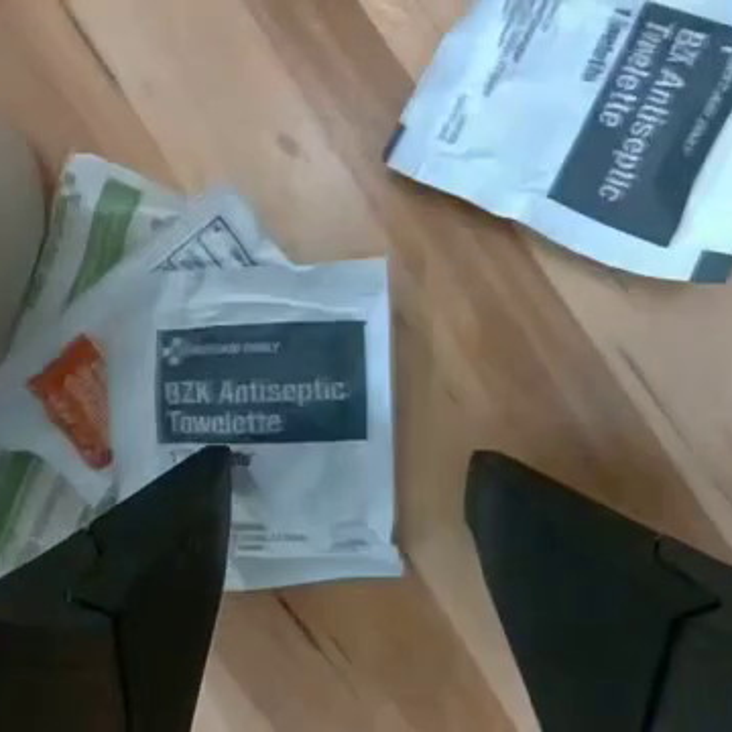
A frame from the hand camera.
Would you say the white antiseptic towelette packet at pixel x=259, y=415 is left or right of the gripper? Confirmed: left.
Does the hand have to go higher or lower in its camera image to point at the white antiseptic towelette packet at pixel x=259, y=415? Shift up, then it points at the white antiseptic towelette packet at pixel x=259, y=415.
